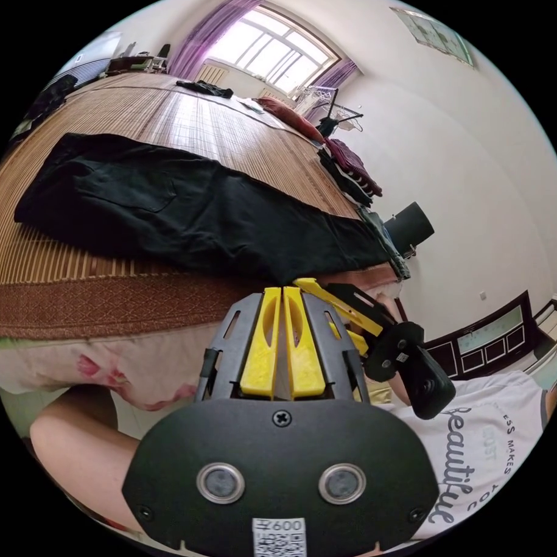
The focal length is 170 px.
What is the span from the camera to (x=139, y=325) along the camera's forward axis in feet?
0.630

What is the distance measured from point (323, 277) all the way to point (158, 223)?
44.3cm

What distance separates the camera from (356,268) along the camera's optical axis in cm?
67.2

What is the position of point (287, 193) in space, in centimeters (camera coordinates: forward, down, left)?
(64.7, -33.9, -3.3)

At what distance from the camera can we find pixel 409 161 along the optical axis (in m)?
2.559

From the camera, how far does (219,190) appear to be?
38.6 cm

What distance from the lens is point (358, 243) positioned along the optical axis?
79.6cm

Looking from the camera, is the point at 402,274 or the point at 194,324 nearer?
the point at 194,324

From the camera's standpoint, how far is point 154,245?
23.3 centimetres

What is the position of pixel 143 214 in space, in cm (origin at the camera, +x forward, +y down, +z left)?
(24.0, -11.6, 23.9)

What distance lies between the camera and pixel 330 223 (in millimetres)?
717

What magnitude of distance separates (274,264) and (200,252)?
16.6 centimetres

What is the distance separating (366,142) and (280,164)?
4.135 metres

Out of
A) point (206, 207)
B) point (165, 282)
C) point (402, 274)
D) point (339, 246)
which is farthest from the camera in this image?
point (402, 274)

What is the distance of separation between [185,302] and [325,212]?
27.97 inches

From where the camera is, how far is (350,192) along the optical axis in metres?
1.130

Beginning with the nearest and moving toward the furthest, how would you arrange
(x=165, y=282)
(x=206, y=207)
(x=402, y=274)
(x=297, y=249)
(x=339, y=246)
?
1. (x=165, y=282)
2. (x=206, y=207)
3. (x=297, y=249)
4. (x=339, y=246)
5. (x=402, y=274)

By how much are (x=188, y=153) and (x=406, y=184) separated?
4.143 metres

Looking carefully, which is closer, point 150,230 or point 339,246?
point 150,230

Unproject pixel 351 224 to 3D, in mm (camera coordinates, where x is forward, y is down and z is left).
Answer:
(856, -295, -391)

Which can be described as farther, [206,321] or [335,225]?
[335,225]

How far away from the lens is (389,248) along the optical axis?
1049 mm

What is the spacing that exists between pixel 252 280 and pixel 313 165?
1131mm
